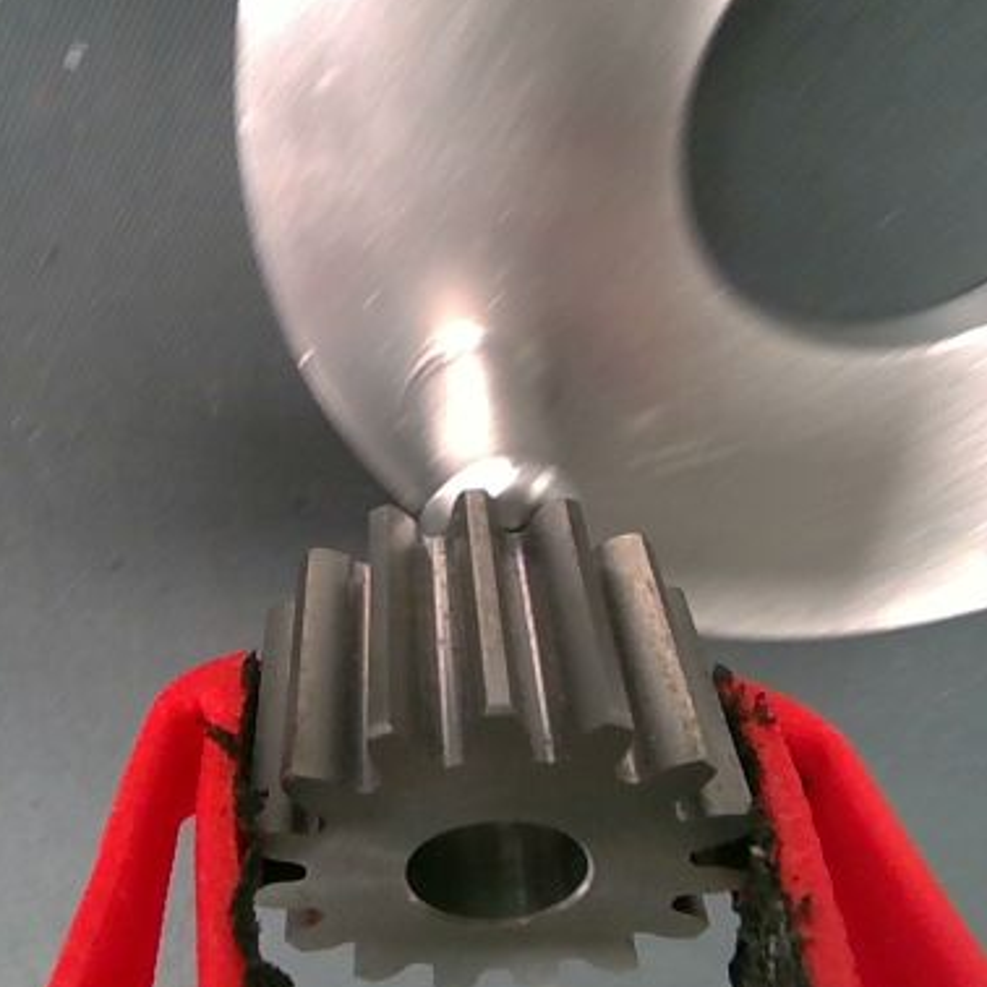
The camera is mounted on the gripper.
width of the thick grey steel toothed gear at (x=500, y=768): 1.5 in
